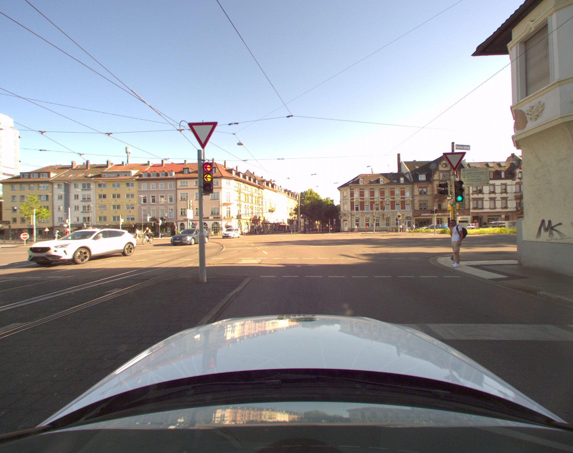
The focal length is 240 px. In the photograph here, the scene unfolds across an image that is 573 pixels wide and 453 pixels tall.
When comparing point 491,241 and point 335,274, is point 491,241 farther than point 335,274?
Yes

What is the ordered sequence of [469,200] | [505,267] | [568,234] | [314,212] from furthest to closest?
[314,212] → [469,200] → [505,267] → [568,234]

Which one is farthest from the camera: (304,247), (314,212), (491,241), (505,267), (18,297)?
(314,212)

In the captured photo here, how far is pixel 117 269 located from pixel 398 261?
10.9m

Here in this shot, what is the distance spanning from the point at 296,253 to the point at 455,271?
6.97m

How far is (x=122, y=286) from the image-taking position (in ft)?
19.6

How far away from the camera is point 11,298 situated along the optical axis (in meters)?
5.20

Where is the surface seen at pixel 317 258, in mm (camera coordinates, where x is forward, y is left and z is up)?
(10650, -1439, -1440)

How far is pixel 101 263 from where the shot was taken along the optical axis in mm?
10535

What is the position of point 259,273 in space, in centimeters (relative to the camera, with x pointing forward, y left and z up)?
(745, 85, -147)

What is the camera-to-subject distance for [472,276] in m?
6.70

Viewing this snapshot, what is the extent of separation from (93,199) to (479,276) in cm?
7592

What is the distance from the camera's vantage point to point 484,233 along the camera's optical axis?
2706 centimetres

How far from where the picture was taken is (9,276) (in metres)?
7.92

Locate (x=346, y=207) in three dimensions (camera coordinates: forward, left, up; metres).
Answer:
(58.06, -15.05, 4.54)

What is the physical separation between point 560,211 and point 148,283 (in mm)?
11335

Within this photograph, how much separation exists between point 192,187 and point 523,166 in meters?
60.7

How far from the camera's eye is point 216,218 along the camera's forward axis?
192 ft

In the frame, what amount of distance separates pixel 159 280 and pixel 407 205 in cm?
6034

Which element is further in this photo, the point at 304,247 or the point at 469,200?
the point at 469,200

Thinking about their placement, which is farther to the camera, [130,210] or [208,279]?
[130,210]

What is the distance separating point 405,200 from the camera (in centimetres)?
5640

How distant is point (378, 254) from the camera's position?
11921mm
